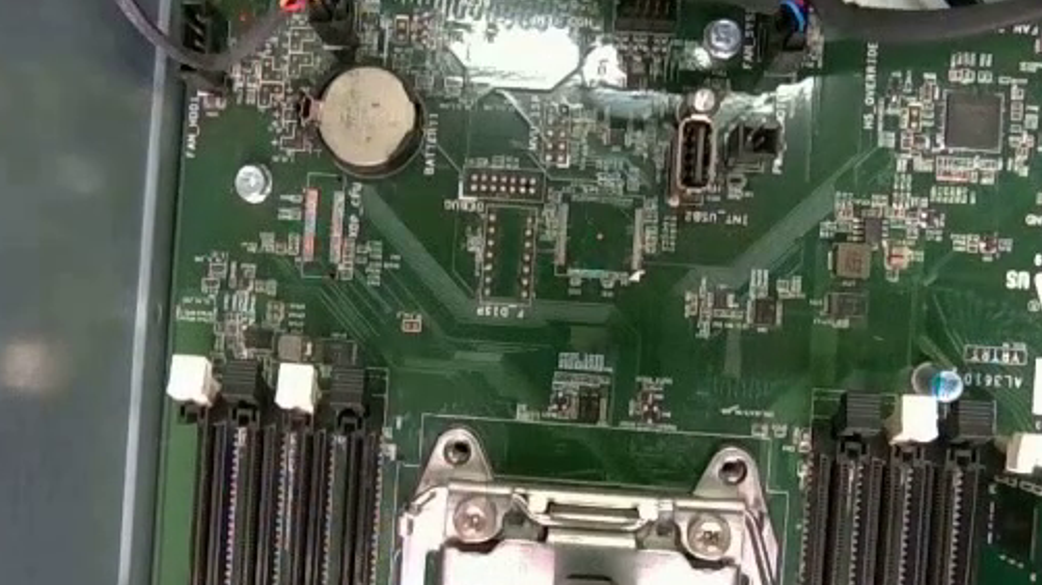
- Give me the depth of the chip at (974, 117).
- 166 mm
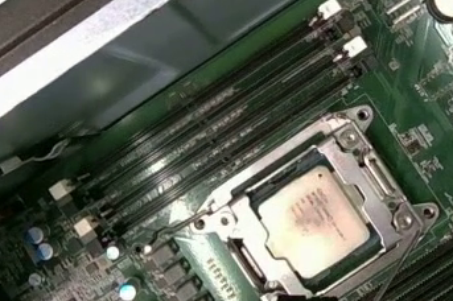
- Give me the depth of the chip at (312, 221).
- 242 mm
